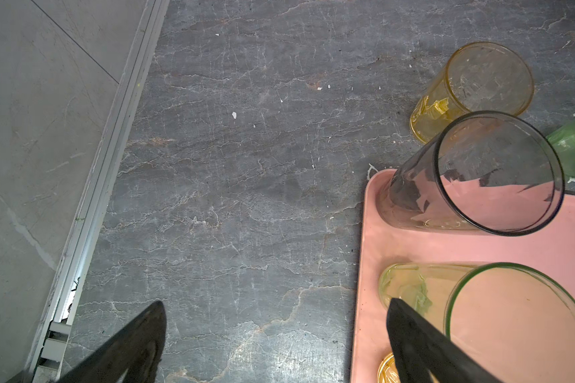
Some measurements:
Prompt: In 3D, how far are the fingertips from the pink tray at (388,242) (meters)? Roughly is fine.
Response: 0.23 meters

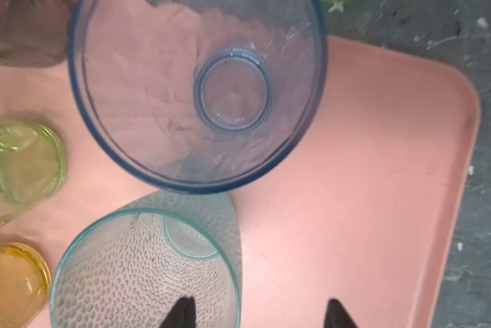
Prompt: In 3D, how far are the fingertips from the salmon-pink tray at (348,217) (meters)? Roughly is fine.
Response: 0.16 meters

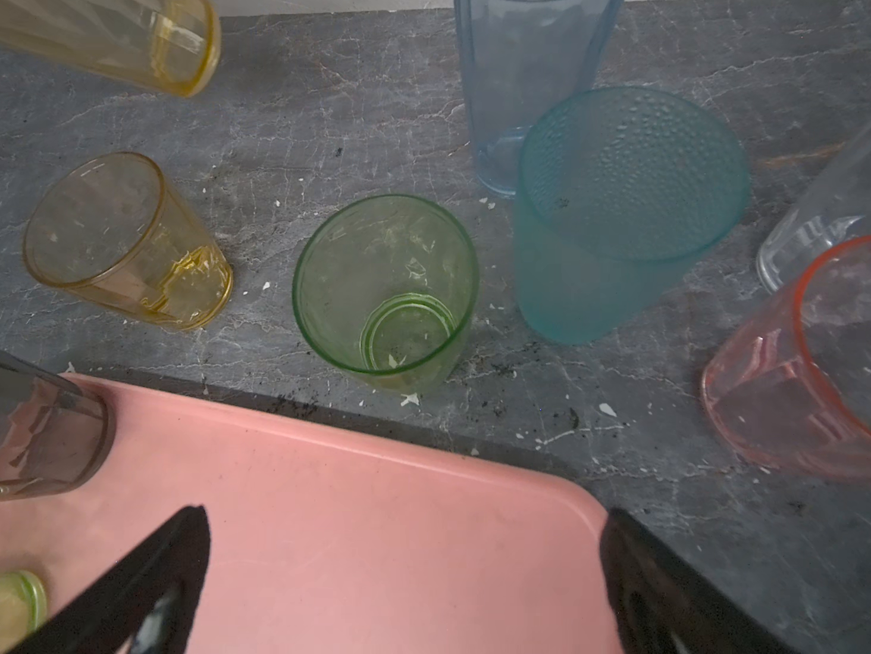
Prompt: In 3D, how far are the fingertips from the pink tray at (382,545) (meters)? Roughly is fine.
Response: 0.14 meters

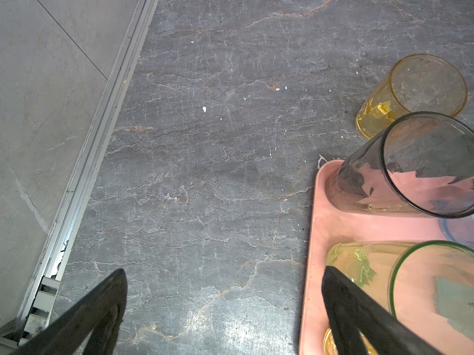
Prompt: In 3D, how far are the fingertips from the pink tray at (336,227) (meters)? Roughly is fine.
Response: 0.25 meters

